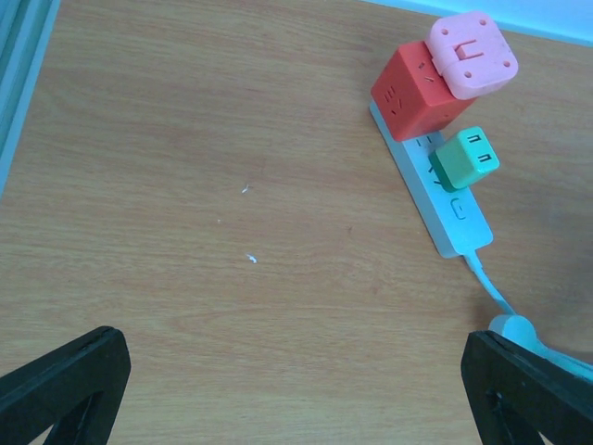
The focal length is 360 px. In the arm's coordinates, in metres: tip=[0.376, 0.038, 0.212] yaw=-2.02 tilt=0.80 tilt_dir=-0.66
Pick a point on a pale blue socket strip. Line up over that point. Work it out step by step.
Pale blue socket strip: at (456, 222)
Spot straight below the gripper: (243, 343)
Error right in the picture ~ 0.180 m
Error up in the picture ~ 0.103 m
Picture right, in the arm's axes = (cos(yaw), sin(yaw)) = (cos(-2.02), sin(-2.02)) = (-0.434, -0.901)
Picture up, in the arm's axes = (-sin(yaw), cos(yaw)) = (0.901, -0.434)
Move = error right * picture right + error up * picture up = 0.180 * (-0.434, -0.901) + 0.103 * (0.901, -0.434) = (0.015, -0.207) m
Goal = tip + move = (0.376, 0.038) + (0.015, -0.207) = (0.391, -0.169) m
Length of the move = sqrt(0.015**2 + (-0.207)**2) = 0.208 m
Lined up before moving (within 0.02 m)? 0.208 >= 0.02, so no
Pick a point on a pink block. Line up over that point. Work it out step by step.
Pink block: at (474, 59)
Spot straight below the gripper: (243, 343)
Error right in the picture ~ 0.156 m
Error up in the picture ~ 0.204 m
Picture right, in the arm's axes = (cos(yaw), sin(yaw)) = (cos(-2.02), sin(-2.02)) = (-0.434, -0.901)
Picture up, in the arm's axes = (-sin(yaw), cos(yaw)) = (0.901, -0.434)
Move = error right * picture right + error up * picture up = 0.156 * (-0.434, -0.901) + 0.204 * (0.901, -0.434) = (0.116, -0.229) m
Goal = tip + move = (0.376, 0.038) + (0.116, -0.229) = (0.492, -0.191) m
Length of the move = sqrt(0.116**2 + (-0.229)**2) = 0.257 m
Lined up before moving (within 0.02 m)? 0.257 >= 0.02, so no
